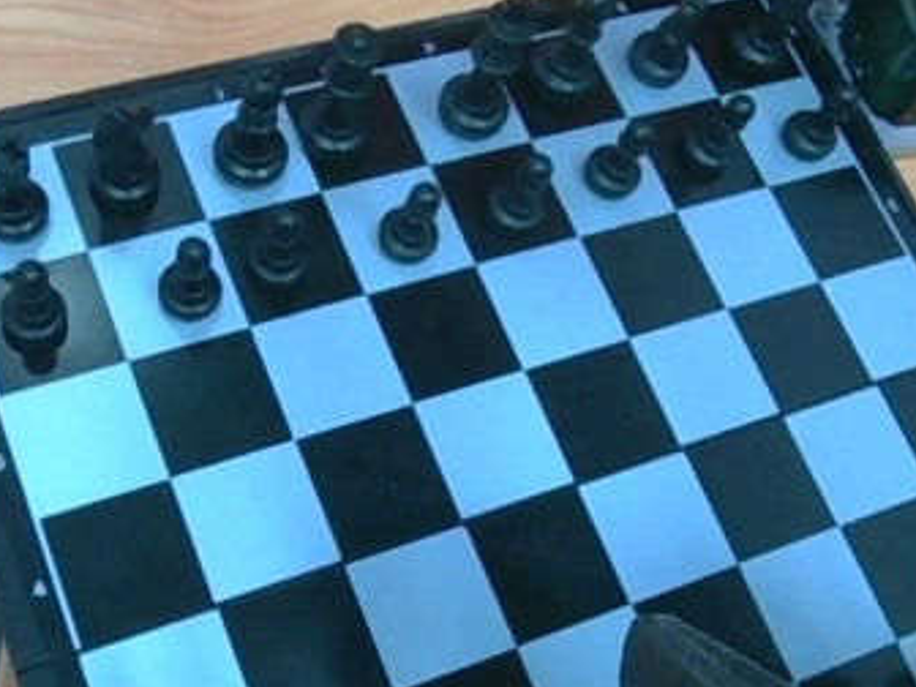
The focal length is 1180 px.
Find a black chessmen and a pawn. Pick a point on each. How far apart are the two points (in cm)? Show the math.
Black chessmen: at (252, 148), depth ≈ 29.9 cm
Pawn: at (404, 230), depth ≈ 30.2 cm
Gap in the image plane ≈ 4.4 cm
Depth gap = 30.2 − 29.9 = 0.3 cm
Distance = √(gap in the image plane² + depth gap²) = √(4.4² + 0.3²) = 4.4 cm
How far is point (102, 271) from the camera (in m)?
0.291
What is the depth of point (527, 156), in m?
0.313
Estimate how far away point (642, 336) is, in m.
0.309
